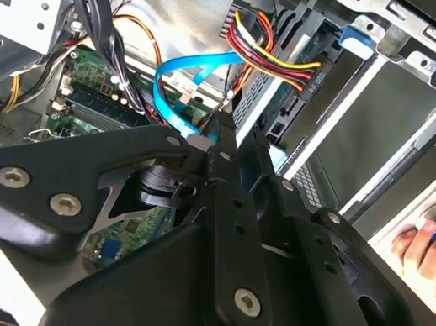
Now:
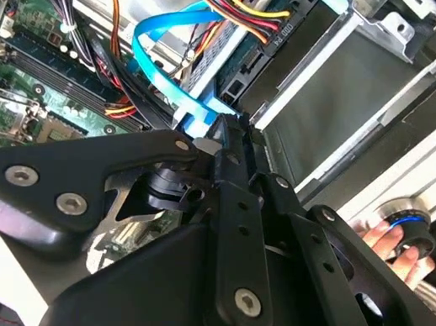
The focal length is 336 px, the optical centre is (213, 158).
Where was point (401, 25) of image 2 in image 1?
[424, 61]
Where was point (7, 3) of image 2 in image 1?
[65, 65]
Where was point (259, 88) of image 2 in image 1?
[299, 127]
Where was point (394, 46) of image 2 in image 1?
[420, 77]
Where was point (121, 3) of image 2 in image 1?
[162, 52]
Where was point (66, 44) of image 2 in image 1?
[117, 92]
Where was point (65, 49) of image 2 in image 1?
[116, 98]
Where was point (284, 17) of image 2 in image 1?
[315, 67]
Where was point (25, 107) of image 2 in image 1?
hidden
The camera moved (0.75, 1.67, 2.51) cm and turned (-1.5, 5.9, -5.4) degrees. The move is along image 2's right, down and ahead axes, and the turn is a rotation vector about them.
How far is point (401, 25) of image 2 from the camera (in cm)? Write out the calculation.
Match in image 1: (424, 61)
Lens distortion: small
Without the rotation = (424, 61) rotated by (1.5, -5.9, 5.4) degrees = (388, 75)
Shift in y = 75 − 25 = 50 px
Pixels from centre = 75 − 158 = -83 px
Depth = (focal length × move down − pixels from centre × move ahead) / shift = (336 × 1.67 − (-83) × 2.51) / 50 = (561.12 − (-208.33)) / 50 = 769.45 / 50 = 15.4 cm
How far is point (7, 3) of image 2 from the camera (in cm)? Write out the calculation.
Match in image 1: (65, 65)
Lens distortion: small
Without the rotation = (65, 65) rotated by (1.5, -5.9, 5.4) degrees = (31, 34)
Shift in y = 34 − 3 = 31 px
Pixels from centre = 34 − 158 = -124 px
Depth = (focal length × move down − pixels from centre × move ahead) / shift = (336 × 1.67 − (-124) × 2.51) / 31 = (561.12 − (-311.24)) / 31 = 872.36 / 31 = 28.1 cm
